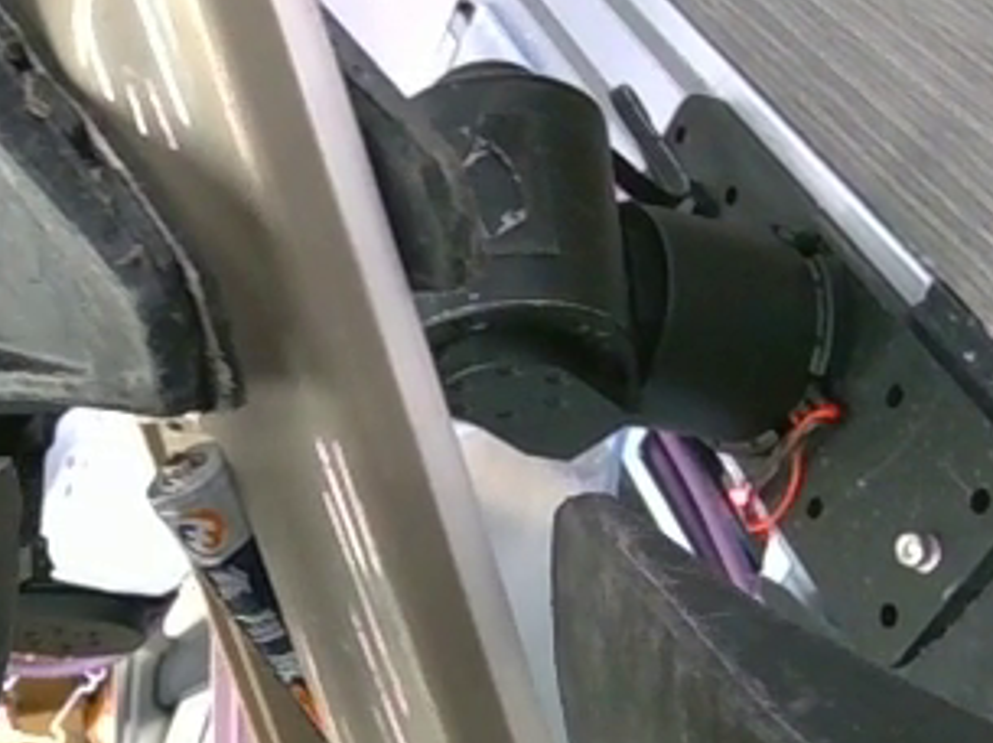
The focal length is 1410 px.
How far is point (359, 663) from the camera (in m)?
0.147
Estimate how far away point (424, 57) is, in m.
0.691
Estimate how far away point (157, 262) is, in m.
0.126
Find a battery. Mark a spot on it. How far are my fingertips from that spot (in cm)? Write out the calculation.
Where the fingertips would meet: at (278, 516), depth ≈ 14.9 cm
Battery: at (200, 500), depth ≈ 15.2 cm
Forward = object depth − fingertip depth = 15.2 − 14.9 = 0.3 cm
Right of the fingertips ≈ -0.8 cm
Down from the fingertips ≈ -0.1 cm
Straight-line distance = √(forward² + right² + down²) = √(0.3² + (-0.8)² + (-0.1)²) = 0.9 cm
